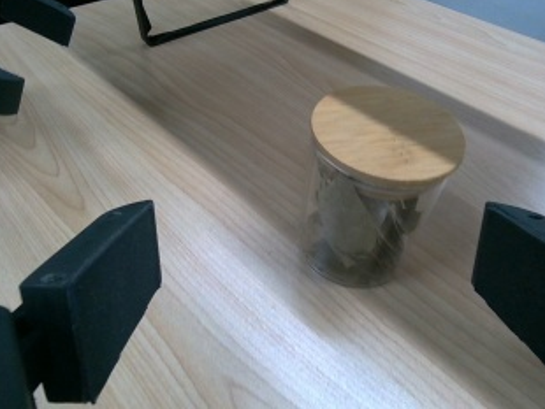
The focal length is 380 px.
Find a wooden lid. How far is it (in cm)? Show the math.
Location: (387, 136)
Edge pixels: (312, 125), (463, 150)
Apparent size = √((463 − 312)² + (150 − 125)²) = 153 px
Physical size ≈ 6.4 cm
Depth = focal length × physical size ÷ apparent size = 380 × 6.4 ÷ 153 = 15.9 cm
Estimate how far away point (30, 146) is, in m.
0.274
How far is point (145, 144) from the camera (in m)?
0.281
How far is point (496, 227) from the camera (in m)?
0.089
